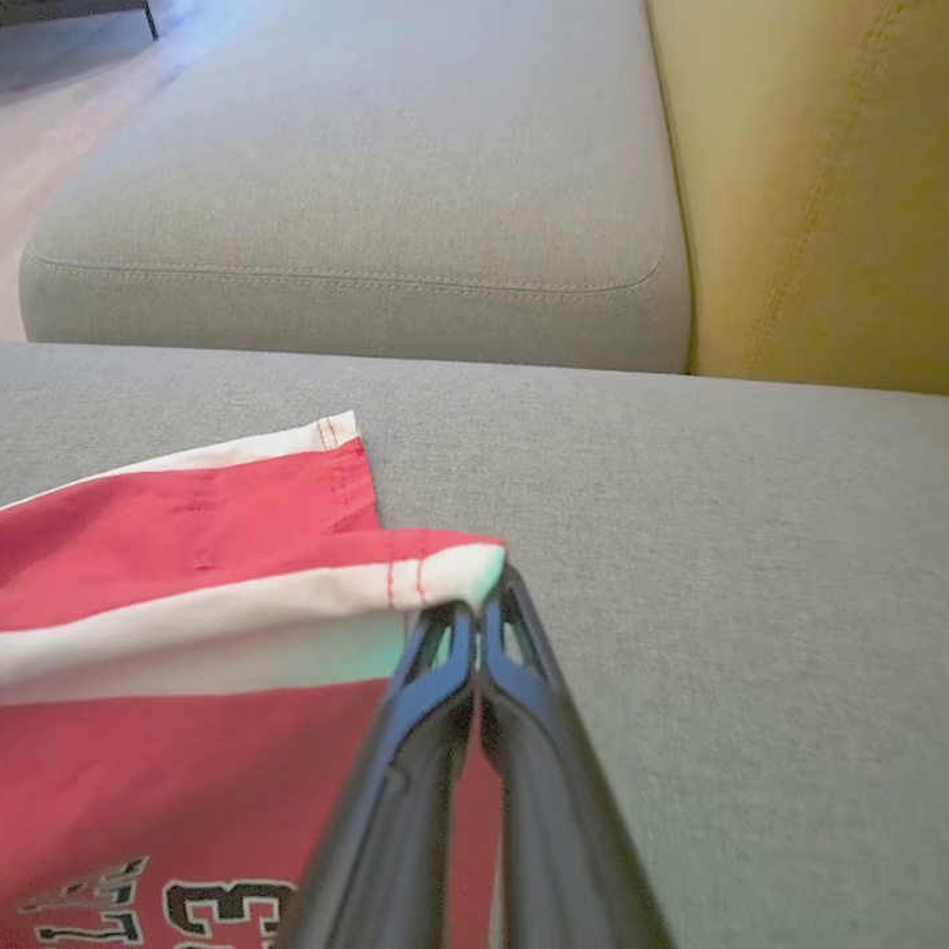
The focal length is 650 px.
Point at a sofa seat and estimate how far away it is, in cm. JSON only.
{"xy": [382, 193], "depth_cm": 50.4}
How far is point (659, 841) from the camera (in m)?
0.196
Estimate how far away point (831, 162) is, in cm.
36.5
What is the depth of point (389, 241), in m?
0.484
